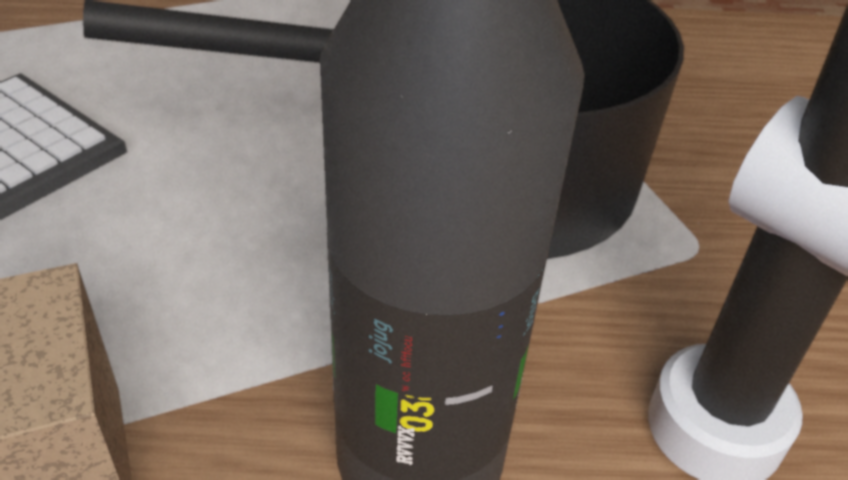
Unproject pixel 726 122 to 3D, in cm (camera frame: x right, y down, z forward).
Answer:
(24.3, -9.4, 67.4)

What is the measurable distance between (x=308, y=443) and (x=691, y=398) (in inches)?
7.83

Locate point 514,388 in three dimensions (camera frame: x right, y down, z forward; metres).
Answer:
(0.039, 0.064, 0.364)

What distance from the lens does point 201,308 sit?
50.2 cm

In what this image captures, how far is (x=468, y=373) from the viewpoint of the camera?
0.328 metres

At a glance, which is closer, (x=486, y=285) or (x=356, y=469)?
(x=486, y=285)

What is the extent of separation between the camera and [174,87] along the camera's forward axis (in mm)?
671

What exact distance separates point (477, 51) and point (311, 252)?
1.044 ft

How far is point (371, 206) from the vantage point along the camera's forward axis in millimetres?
276

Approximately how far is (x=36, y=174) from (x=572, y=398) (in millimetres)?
380

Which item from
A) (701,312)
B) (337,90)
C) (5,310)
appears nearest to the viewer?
(337,90)

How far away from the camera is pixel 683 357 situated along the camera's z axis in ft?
1.470

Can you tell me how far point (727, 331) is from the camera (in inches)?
15.41

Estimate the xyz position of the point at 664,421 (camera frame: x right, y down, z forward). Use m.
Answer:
(0.124, 0.094, 0.433)

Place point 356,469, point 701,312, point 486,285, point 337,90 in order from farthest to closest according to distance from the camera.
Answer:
point 701,312, point 356,469, point 486,285, point 337,90

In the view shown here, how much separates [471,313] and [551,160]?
0.214 ft

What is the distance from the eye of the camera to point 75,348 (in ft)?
1.156

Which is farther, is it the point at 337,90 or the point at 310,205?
the point at 310,205

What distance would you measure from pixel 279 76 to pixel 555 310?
319 mm

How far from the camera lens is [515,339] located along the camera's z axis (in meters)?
0.332

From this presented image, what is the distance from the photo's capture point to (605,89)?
63.5 centimetres

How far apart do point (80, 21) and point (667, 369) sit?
584 millimetres
